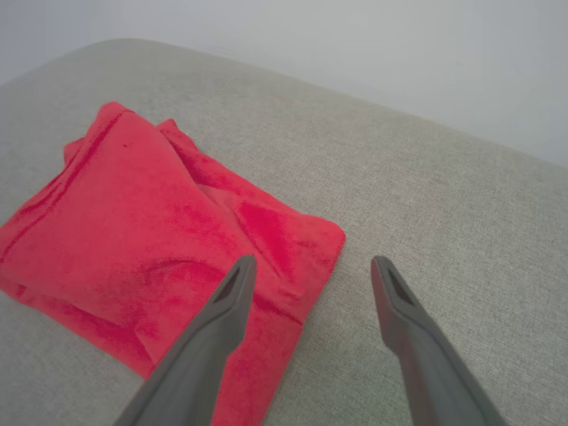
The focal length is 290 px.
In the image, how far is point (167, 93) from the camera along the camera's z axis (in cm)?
38.7

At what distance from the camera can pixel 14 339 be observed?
21.5 cm

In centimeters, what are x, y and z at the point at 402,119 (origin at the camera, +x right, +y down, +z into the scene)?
(14.4, -11.4, 34.2)

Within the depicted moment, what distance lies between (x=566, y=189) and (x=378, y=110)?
214mm

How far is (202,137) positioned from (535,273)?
0.321 meters

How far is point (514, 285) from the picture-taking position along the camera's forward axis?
0.193 meters

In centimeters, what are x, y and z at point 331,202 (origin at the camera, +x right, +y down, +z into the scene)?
(4.1, -0.9, 24.8)

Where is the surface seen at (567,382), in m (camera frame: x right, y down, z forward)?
(0.171, 0.103, 0.155)

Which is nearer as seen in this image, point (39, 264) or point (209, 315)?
point (209, 315)

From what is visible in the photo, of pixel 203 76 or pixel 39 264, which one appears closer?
pixel 39 264

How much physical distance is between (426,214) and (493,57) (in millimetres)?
338

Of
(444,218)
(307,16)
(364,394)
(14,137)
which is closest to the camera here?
(364,394)

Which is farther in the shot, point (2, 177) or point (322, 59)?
point (322, 59)

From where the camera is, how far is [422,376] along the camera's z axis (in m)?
0.063

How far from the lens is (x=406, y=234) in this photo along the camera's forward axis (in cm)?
22.4

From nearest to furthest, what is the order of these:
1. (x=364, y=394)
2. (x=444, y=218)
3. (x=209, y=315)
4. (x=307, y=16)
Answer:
(x=209, y=315) → (x=364, y=394) → (x=444, y=218) → (x=307, y=16)

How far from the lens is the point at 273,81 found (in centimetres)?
40.7

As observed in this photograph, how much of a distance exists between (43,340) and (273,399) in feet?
0.548

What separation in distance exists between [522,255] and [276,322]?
0.195 m

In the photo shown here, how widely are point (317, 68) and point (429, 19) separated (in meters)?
0.216

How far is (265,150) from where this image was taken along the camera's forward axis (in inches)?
11.68

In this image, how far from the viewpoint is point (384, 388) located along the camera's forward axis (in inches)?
6.50

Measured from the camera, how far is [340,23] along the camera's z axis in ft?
1.579
